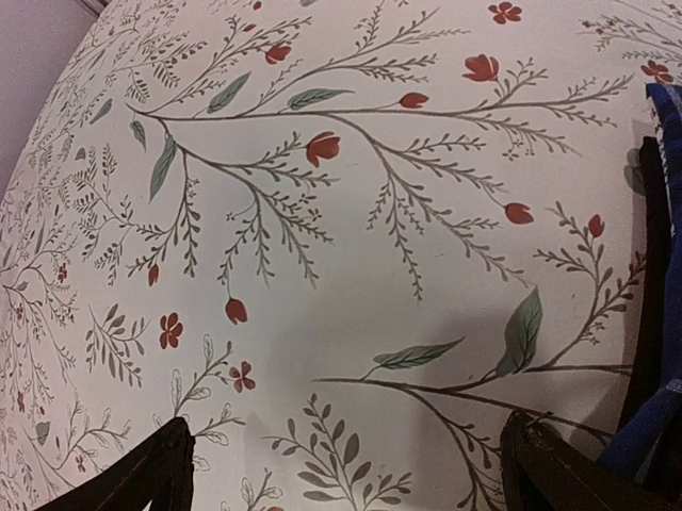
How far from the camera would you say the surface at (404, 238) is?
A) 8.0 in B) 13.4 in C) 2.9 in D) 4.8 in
D
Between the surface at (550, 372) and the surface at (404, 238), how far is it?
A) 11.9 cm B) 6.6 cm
B
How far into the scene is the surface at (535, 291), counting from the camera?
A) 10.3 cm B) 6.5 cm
A
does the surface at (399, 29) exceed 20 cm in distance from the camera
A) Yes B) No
B
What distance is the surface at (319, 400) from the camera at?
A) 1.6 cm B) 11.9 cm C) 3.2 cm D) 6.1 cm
B
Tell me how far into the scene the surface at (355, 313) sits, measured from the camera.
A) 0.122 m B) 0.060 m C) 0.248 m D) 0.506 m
A
